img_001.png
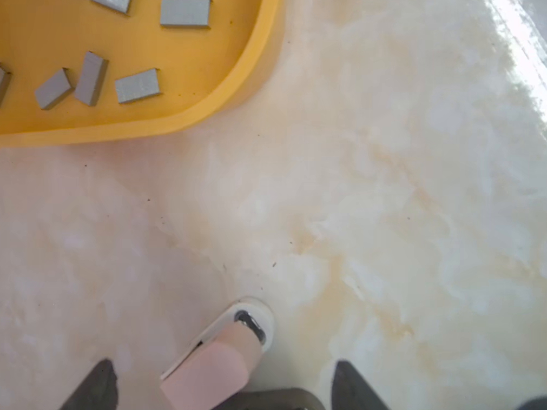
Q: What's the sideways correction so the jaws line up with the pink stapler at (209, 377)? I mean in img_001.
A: left 4 mm
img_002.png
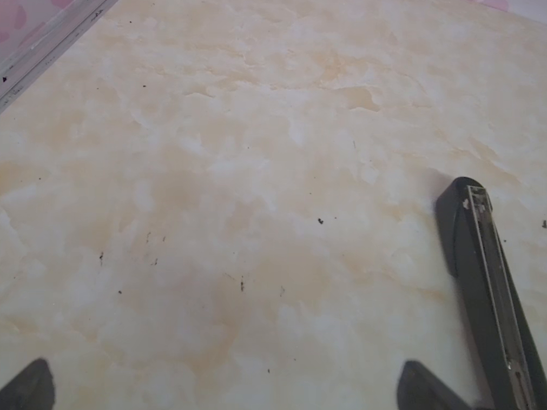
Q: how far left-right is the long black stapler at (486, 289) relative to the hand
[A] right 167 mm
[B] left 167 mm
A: A
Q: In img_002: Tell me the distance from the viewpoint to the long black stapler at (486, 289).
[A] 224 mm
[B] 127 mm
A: A
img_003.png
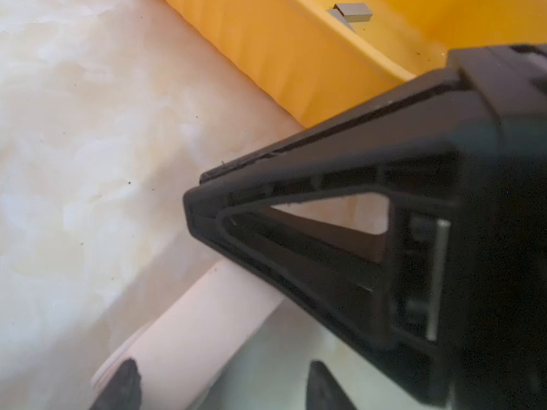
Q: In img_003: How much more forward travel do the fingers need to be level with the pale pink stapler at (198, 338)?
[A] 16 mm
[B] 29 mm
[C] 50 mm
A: A
